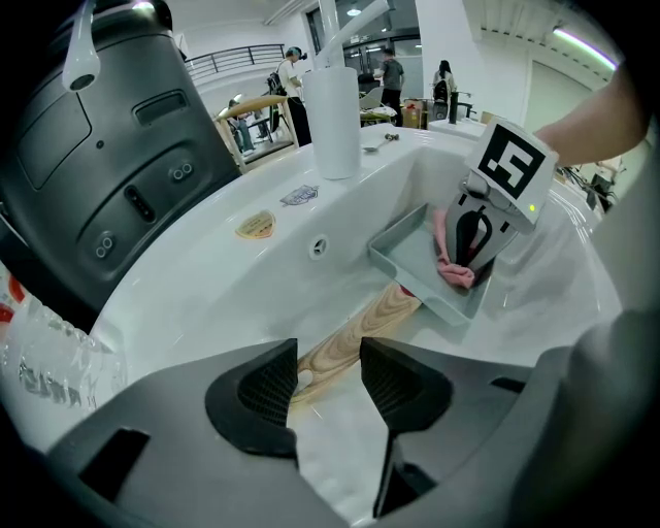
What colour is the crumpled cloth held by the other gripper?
Pink
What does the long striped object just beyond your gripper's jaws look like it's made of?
Wood, or something wood-grained
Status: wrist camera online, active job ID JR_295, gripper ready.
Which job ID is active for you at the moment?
JR_295
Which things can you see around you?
I can see a white basin, a grey tray, a pink cloth, a wood-grained object, two stickers, a white cylinder, another gripper with a marker on it, a large dark case and some people in the background.
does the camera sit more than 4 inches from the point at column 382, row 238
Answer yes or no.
Yes.
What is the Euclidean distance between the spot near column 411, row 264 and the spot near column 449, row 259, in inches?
Approx. 2.3 inches.
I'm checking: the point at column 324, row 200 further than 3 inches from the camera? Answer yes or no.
Yes.
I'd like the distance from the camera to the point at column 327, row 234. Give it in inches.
Approx. 6.1 inches.
